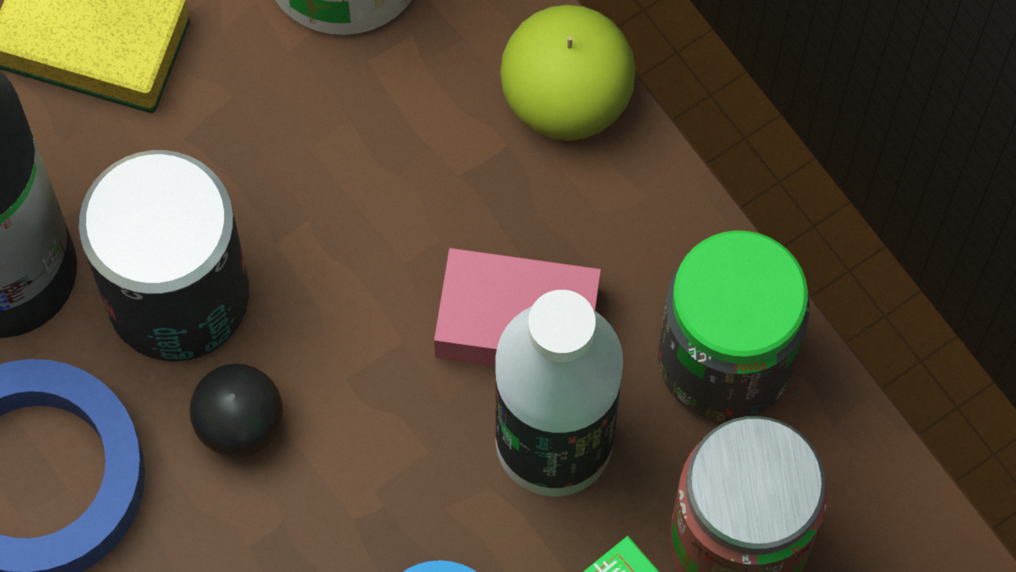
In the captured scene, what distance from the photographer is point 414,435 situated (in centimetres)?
149.4

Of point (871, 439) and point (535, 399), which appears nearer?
point (535, 399)

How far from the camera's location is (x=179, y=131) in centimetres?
155.1

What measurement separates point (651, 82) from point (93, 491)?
1091mm

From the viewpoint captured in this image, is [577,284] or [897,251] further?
[897,251]

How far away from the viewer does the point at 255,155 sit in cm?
154.6

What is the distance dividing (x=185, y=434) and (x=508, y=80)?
0.244m

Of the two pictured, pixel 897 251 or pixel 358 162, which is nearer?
pixel 358 162

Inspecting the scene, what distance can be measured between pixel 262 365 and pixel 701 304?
0.787 feet

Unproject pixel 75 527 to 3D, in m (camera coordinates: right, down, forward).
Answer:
(-0.212, 0.119, 1.452)

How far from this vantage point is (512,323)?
137.6cm

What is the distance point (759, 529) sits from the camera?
136.7cm

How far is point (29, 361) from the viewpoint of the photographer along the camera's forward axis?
1481 millimetres

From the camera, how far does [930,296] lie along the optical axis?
241.2 centimetres

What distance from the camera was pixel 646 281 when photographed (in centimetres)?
152.3

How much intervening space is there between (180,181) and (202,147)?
12.7 cm

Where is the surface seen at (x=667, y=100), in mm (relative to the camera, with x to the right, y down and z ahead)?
(134, -156, 2481)
